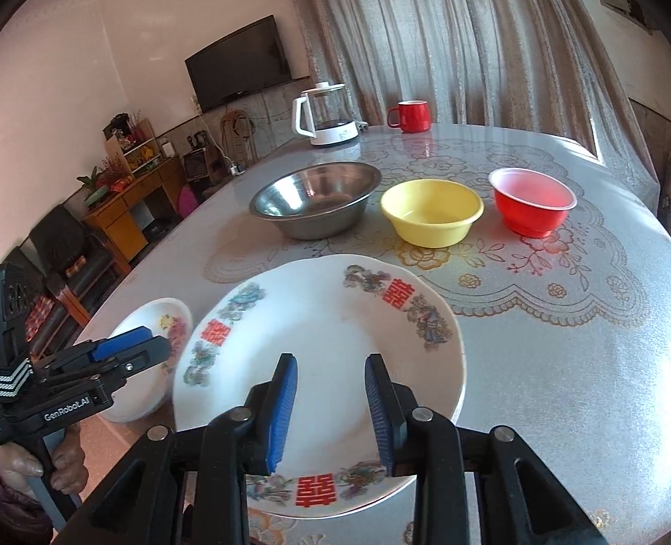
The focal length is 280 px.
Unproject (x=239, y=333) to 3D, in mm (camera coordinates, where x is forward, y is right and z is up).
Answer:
(213, -79, -49)

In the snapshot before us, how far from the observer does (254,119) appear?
6.722 ft

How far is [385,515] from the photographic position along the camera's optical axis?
11.3 cm

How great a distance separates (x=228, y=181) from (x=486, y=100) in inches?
80.26

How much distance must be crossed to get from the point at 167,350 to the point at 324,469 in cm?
13.5

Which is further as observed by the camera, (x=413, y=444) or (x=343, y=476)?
(x=343, y=476)

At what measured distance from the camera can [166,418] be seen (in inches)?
7.38

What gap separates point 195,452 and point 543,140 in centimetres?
88.0

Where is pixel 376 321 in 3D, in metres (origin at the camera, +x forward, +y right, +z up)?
(0.204, 0.031, -0.036)

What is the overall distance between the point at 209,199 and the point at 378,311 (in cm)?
54.5

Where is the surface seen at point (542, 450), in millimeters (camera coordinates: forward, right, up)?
(113, 135, -111)

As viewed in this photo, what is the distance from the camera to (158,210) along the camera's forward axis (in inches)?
106.74

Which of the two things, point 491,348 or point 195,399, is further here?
point 491,348

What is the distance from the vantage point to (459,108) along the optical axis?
4.738ft

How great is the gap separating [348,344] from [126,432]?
23.5 centimetres

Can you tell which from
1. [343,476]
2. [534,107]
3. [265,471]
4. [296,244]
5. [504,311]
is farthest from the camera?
[534,107]

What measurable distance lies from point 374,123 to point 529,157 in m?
1.530

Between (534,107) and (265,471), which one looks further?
(534,107)

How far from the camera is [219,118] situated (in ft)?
6.865

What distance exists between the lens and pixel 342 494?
0.101 m

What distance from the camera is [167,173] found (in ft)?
7.970

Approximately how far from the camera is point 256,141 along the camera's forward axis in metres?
2.184

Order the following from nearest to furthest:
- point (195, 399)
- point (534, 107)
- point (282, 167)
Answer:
point (195, 399), point (282, 167), point (534, 107)
